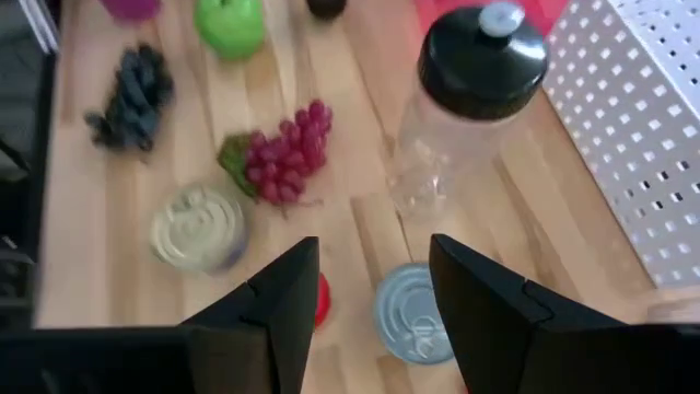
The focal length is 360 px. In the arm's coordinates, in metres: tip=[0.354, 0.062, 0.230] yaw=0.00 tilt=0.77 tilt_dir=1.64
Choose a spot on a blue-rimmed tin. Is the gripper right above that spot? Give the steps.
Blue-rimmed tin: at (410, 319)
Where the gripper would land: (376, 314)
Gap right in the picture ≈ 0.028 m
Gap up in the picture ≈ -0.004 m
Picture right, in the arm's axes = (cos(yaw), sin(yaw)) = (cos(0.00), sin(0.00)) = (1.000, 0.000)
Picture up, in the arm's axes = (-sin(yaw), cos(yaw)) = (0.000, 1.000)
Move = gap right * picture right + gap up * picture up = 0.028 * (1.000, 0.000) + (-0.004) * (0.000, 1.000) = (0.028, -0.004) m
Goal = tip + move = (0.354, 0.062) + (0.028, -0.004) = (0.382, 0.058) m
Length of the move = sqrt(0.028^2 + (-0.004)^2) = 0.028 m
Lined up (within 0.02 m)? 0.028 >= 0.02, so no
